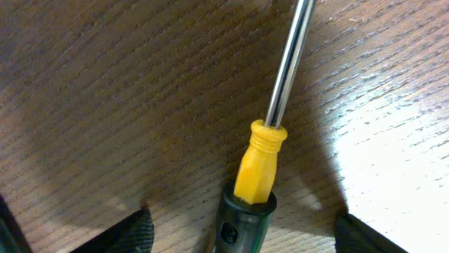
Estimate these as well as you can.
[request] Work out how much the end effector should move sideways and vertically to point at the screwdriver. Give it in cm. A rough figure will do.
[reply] Right by 0 centimetres, then up by 2 centimetres
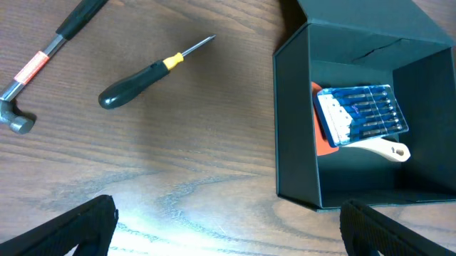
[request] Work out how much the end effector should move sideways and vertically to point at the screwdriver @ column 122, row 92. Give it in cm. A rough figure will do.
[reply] Left by 11 centimetres, then up by 0 centimetres
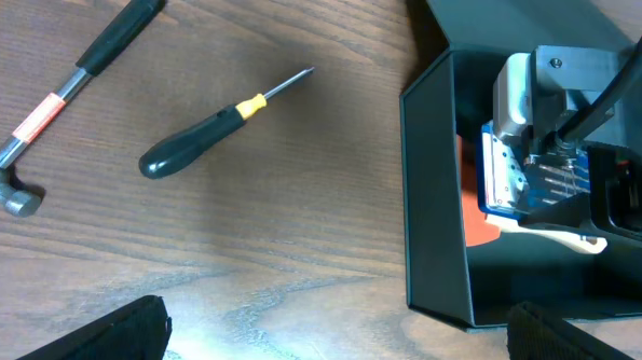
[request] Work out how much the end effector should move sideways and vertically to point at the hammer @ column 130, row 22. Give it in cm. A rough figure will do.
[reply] Left by 15 centimetres, then up by 7 centimetres
